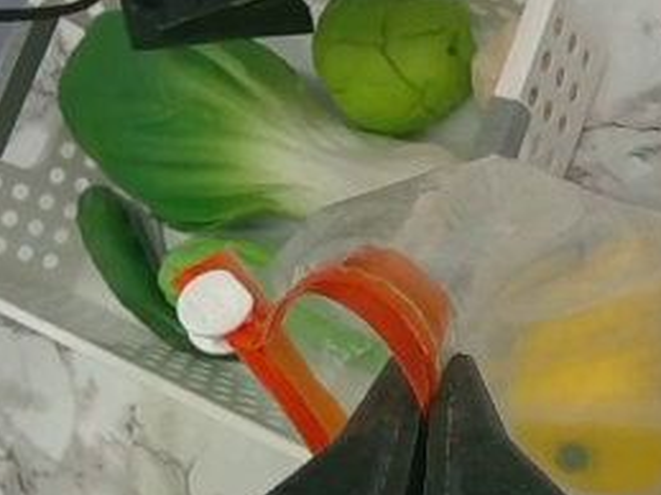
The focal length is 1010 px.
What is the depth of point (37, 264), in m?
0.505
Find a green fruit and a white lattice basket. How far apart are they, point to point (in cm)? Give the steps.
Green fruit: at (394, 49), depth ≈ 41.3 cm
White lattice basket: at (1, 246), depth ≈ 49.2 cm
Difference across the image ≈ 21.6 cm
Depth difference = 49.2 - 41.3 = 7.9 cm
Total distance = √(difference across the image² + depth difference²) = √(21.6² + 7.9²) = 23.0 cm
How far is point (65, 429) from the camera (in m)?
0.530
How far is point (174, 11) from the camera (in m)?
0.347
